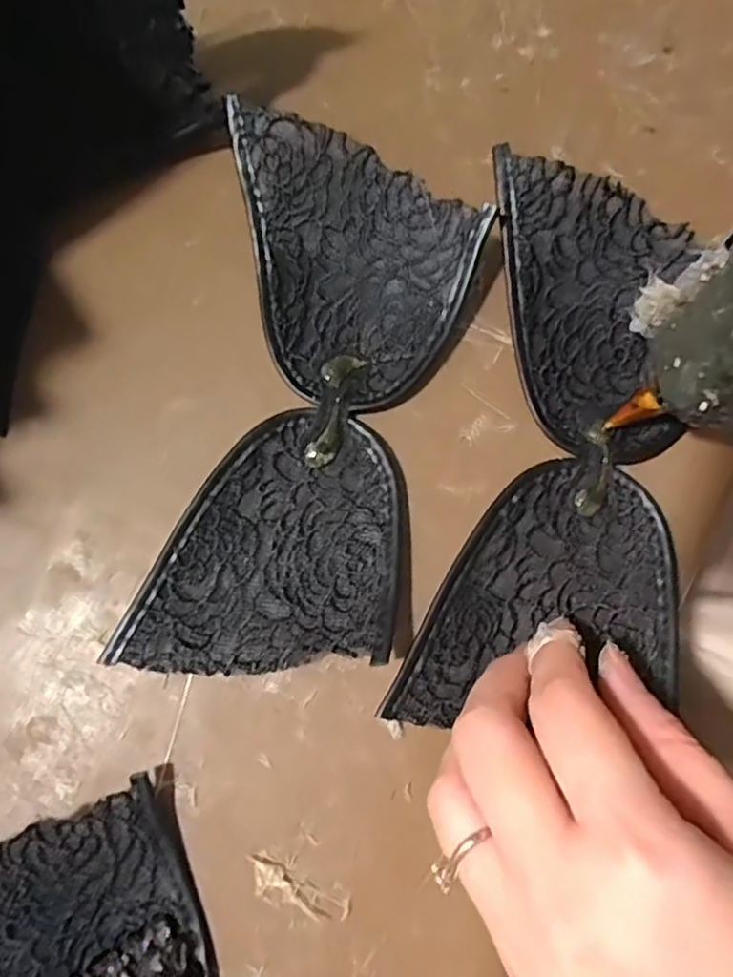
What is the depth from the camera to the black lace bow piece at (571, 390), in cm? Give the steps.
Opposite edges: (564, 162), (446, 728)
Real size parallel to the image plane ≈ 20.5 cm
Apparent size = √((564 - 446)² + (728 - 162)²) = 578 px
Focal length ≈ 660 px
Depth = focal length × real size / apparent size = 660 × 20.5 / 578 = 23.4 cm
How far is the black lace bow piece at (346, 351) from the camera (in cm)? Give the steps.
Opposite edges: (343, 132), (221, 676)
Real size parallel to the image plane ≈ 20.0 cm
Apparent size = √((343 - 221)² + (676 - 132)²) = 558 px
Depth = focal length × real size / apparent size = 660 × 20.0 / 558 = 23.7 cm
